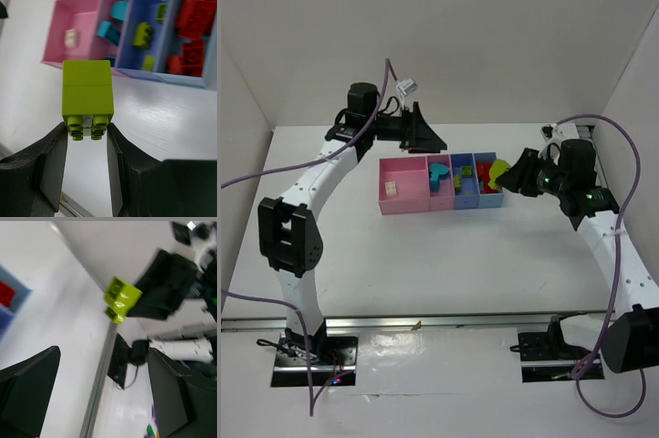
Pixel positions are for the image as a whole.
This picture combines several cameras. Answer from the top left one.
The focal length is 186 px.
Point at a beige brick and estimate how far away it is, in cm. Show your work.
Location: (72, 36)
Edge pixels: (69, 49), (72, 29)
Apparent size = √((72 - 69)² + (49 - 29)²) = 20 px
Real size ≈ 5.3 cm
Distance from the camera = focal length × real size / apparent size = 186 × 5.3 / 20 = 49.3 cm
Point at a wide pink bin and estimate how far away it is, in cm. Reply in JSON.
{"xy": [81, 47], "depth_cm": 49.9}
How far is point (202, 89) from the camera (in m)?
0.325
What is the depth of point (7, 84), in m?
0.699
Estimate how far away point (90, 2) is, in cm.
44.2
